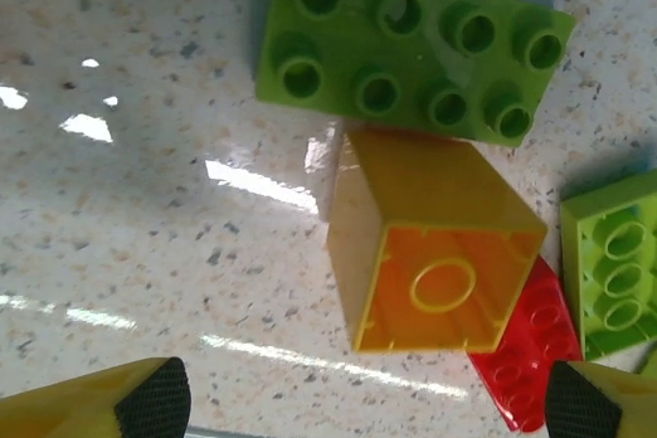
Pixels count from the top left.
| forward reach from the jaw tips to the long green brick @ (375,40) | 3.3 cm |
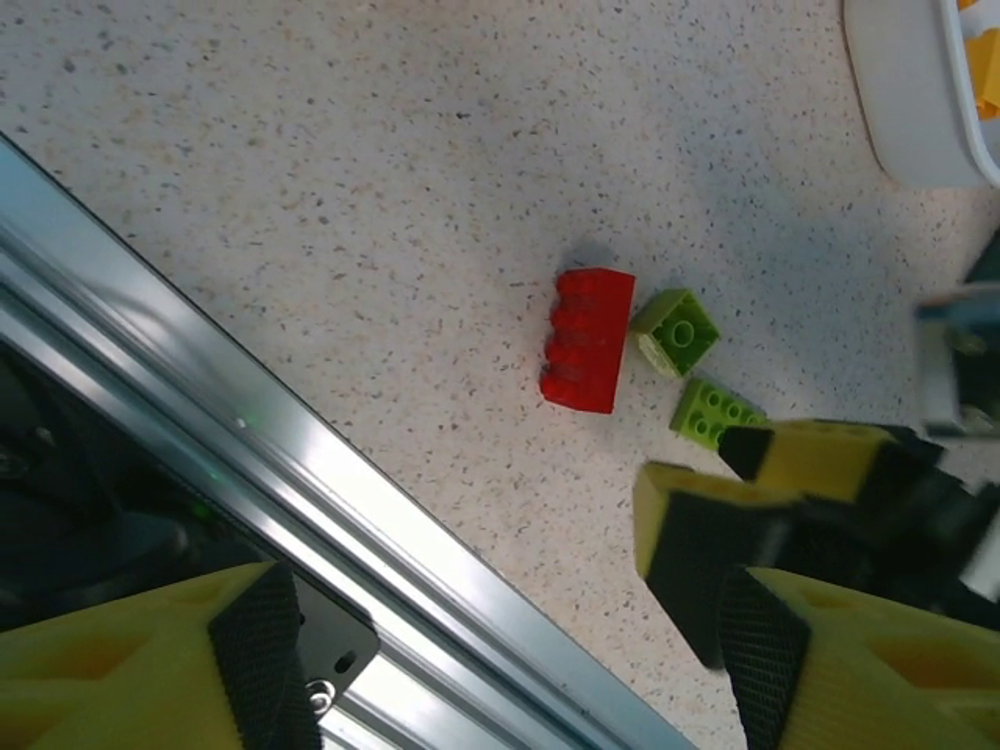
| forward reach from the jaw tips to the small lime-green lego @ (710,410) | 21.5 cm |
